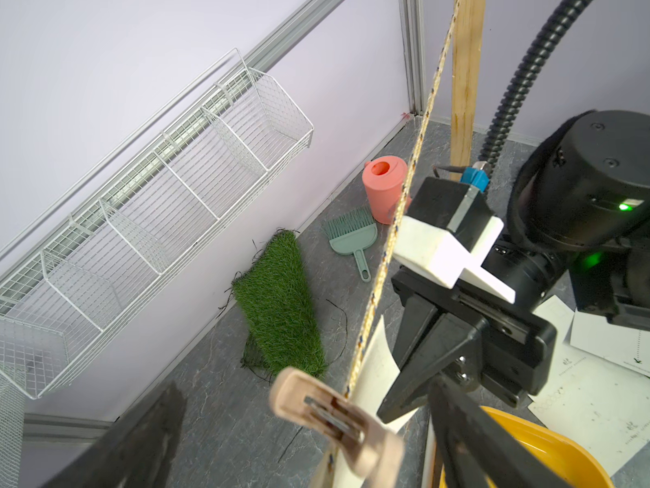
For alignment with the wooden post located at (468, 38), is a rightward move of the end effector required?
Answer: yes
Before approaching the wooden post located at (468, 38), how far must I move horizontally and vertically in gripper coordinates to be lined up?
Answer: Shift 18.1 cm to the right and 13.5 cm up.
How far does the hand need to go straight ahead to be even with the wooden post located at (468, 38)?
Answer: The wooden post located at (468, 38): 29.1 cm.
